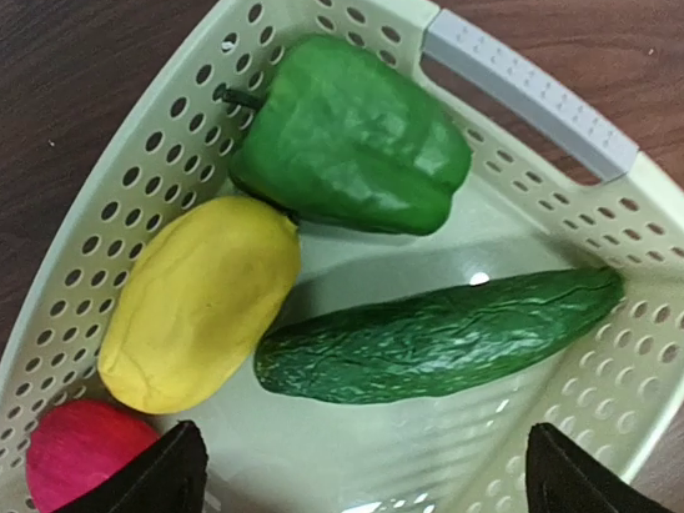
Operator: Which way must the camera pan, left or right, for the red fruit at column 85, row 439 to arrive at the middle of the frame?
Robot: Left
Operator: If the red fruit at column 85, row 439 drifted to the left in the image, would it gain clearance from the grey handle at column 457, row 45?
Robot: Yes
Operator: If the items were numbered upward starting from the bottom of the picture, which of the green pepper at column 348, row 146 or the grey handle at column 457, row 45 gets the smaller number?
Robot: The green pepper
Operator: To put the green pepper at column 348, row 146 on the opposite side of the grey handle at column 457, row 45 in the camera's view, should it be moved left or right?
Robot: Right
